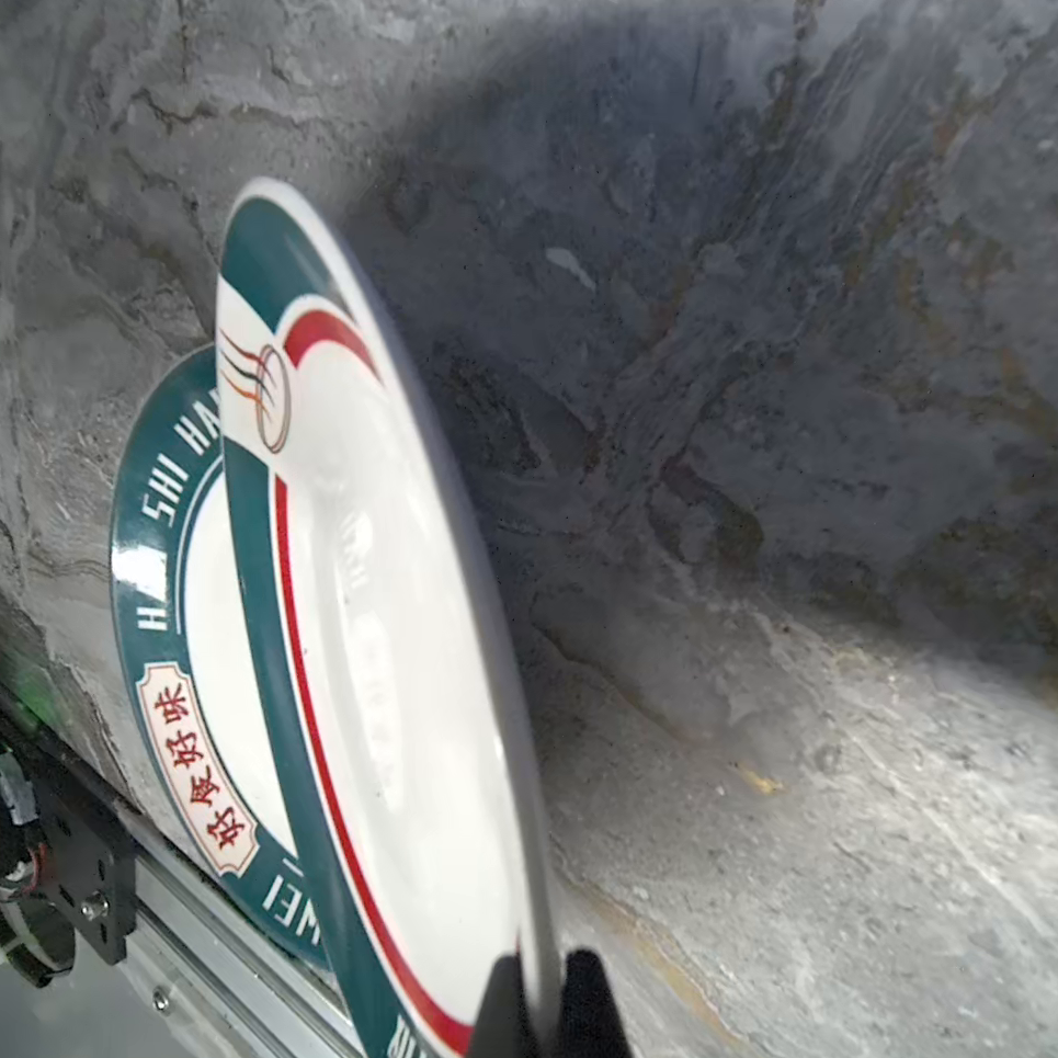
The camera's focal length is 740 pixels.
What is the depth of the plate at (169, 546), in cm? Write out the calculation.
Real size ≈ 16.2 cm
Opposite edges: (147, 400), (241, 906)
Size in pixels = sqrt((241 - 147)^2 + (906 - 400)^2) = 515 px
Depth = focal length * real size / size in pixels = 740 * 16.2 / 515 = 23.3 cm
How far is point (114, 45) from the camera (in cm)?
23.5
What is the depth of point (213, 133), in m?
0.217
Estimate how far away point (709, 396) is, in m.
0.149
